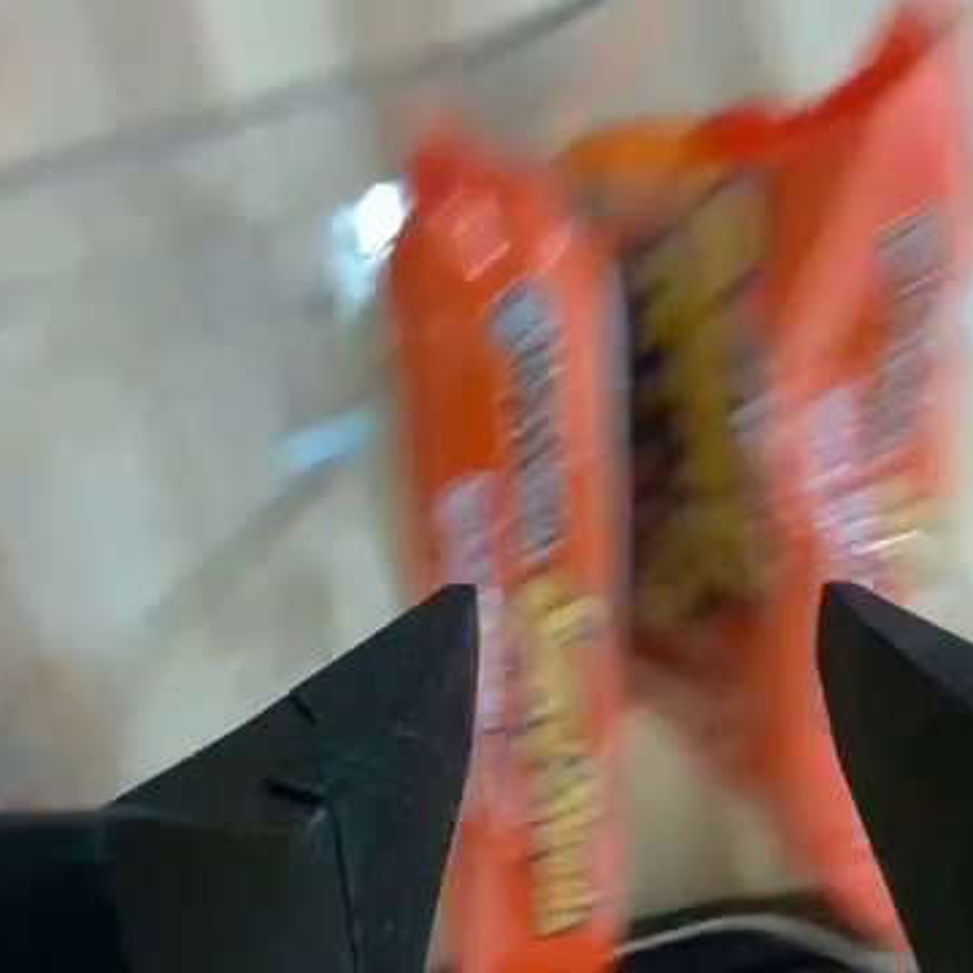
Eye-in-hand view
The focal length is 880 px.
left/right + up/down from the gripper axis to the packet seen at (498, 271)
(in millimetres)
Left 21 mm, up 42 mm

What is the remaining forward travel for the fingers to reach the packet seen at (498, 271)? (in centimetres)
1.5 cm

